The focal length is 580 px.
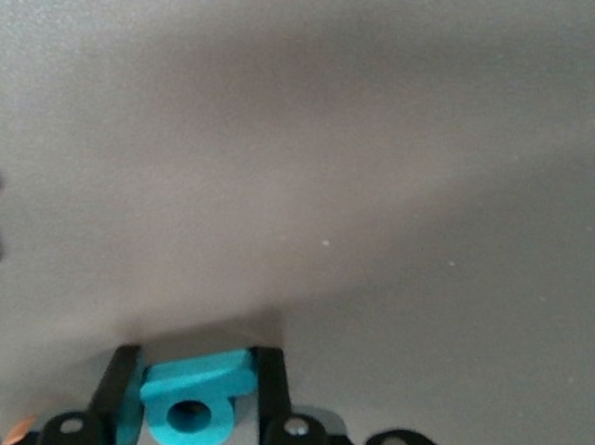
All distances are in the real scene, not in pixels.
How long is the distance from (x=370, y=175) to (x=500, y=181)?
32 mm

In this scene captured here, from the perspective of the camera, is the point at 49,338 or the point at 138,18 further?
the point at 49,338

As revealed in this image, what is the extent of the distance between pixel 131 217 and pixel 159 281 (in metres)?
0.019

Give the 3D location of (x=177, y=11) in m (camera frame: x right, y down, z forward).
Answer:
(-0.027, -0.048, 0.125)

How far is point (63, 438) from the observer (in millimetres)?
113

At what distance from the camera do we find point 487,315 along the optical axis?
0.522 ft

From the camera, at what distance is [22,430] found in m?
0.158

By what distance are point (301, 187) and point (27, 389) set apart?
95mm

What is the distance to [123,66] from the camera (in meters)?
0.128

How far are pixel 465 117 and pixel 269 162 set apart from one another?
0.048 metres

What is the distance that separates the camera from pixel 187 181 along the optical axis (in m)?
0.139

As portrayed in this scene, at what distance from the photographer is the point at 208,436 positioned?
6.05 inches

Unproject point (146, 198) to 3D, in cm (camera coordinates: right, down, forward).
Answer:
(-3.8, -0.6, 14.0)

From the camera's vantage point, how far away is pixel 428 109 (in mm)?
138

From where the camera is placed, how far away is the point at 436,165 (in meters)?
0.143

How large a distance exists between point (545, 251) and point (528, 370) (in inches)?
1.38

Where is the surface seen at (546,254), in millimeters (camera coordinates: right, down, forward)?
(63, 8, 154)

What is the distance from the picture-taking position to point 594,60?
13.7 cm

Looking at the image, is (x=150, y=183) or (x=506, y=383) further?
(x=506, y=383)
